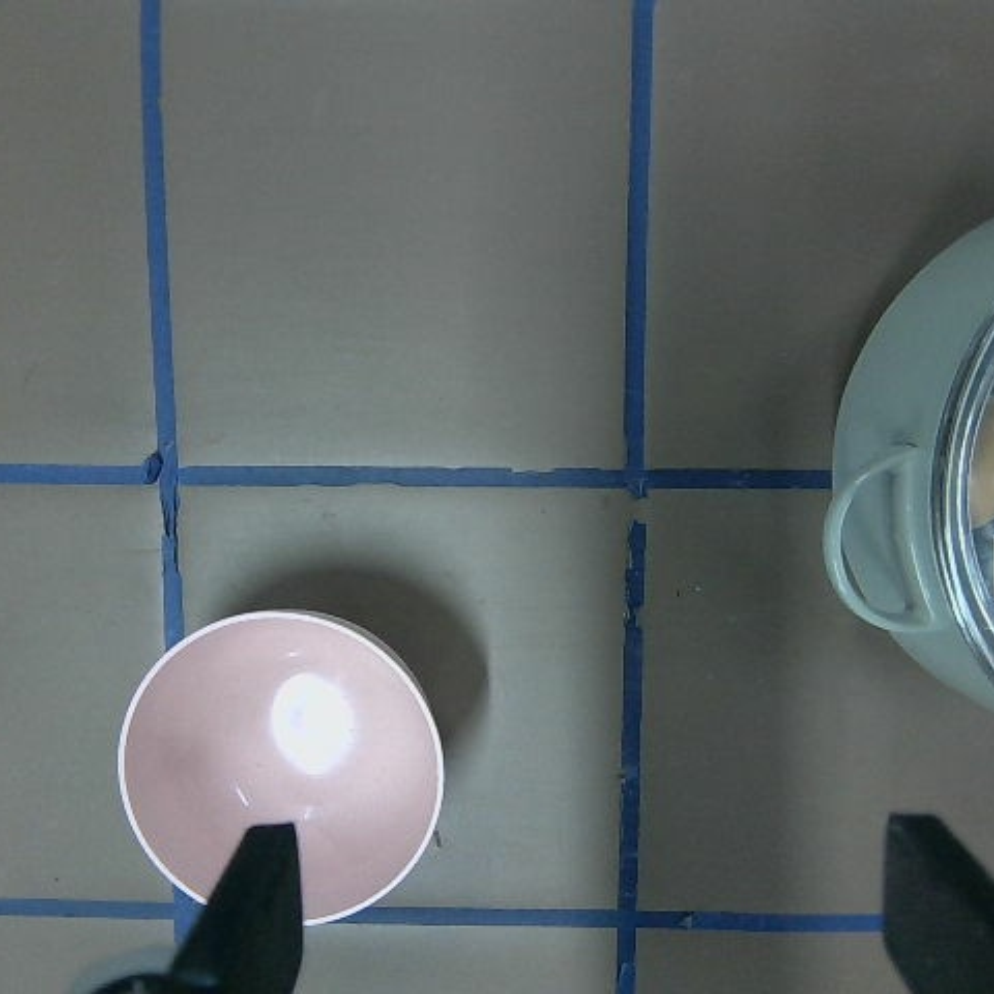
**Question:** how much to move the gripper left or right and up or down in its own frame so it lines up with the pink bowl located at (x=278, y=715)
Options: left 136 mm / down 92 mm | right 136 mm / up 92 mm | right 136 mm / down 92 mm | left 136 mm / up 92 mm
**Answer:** left 136 mm / down 92 mm

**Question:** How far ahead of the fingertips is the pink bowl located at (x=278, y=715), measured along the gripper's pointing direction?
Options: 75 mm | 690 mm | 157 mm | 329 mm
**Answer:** 329 mm

